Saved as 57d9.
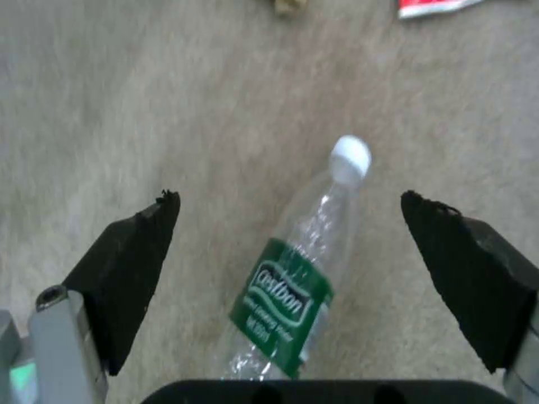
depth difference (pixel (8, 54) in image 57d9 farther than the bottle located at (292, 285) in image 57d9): 3.5 inches
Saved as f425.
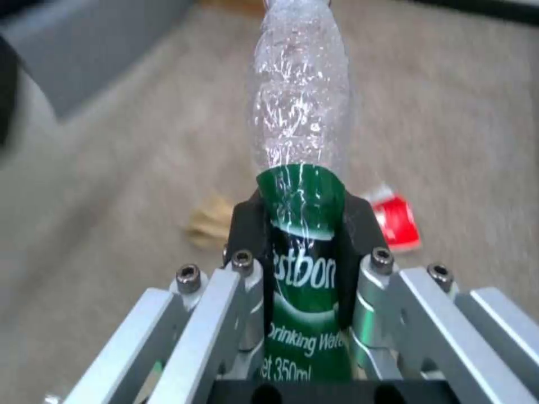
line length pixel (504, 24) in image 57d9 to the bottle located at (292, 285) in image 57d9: 12.7 inches
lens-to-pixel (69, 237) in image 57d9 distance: 9.4 inches
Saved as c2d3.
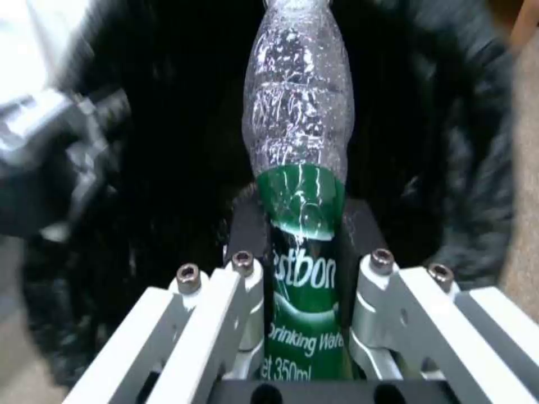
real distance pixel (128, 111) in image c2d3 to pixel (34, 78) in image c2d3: 13.1 inches
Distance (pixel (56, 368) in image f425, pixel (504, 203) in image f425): 33.5 inches
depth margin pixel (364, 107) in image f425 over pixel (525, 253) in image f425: 8.3 inches
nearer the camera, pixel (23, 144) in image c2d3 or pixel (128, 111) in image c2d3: pixel (23, 144) in image c2d3
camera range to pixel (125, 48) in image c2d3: 6.9 inches
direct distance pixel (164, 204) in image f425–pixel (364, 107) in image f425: 20.6 inches
